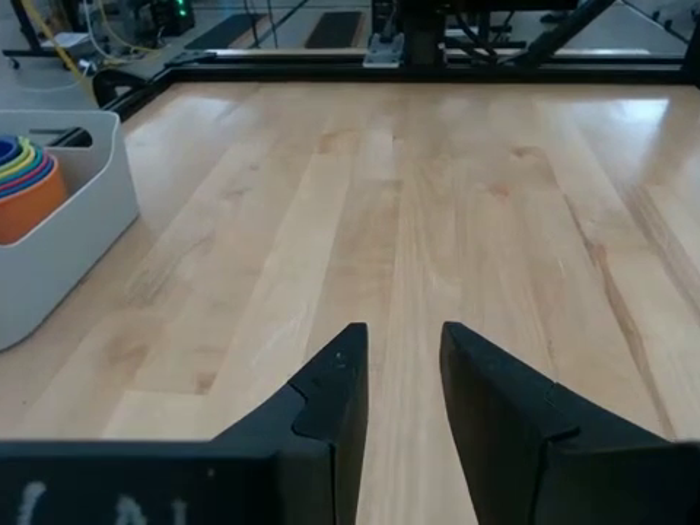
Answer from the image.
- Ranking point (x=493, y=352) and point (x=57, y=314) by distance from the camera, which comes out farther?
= point (x=57, y=314)
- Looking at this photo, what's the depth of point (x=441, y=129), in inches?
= 21.0
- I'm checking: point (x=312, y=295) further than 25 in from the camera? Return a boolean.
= False
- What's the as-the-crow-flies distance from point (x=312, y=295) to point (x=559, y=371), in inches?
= 6.3
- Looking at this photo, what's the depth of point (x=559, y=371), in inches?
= 10.3
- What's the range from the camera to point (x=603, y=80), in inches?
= 24.8
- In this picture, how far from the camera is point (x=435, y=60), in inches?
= 25.8
